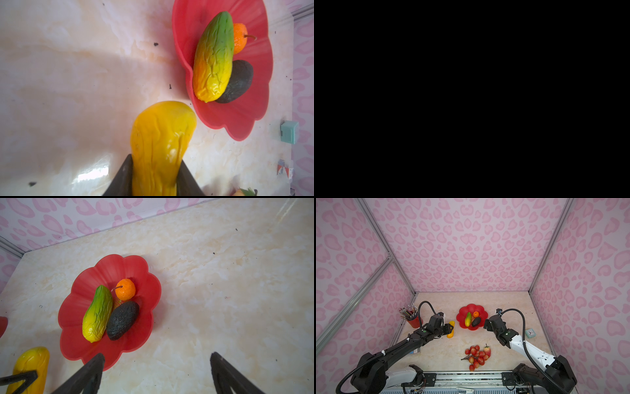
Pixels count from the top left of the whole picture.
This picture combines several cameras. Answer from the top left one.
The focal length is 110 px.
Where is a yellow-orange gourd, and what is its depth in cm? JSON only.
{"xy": [161, 136], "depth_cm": 7.4}
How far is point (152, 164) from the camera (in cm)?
7.2
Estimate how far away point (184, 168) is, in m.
0.075
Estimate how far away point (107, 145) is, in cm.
12.4
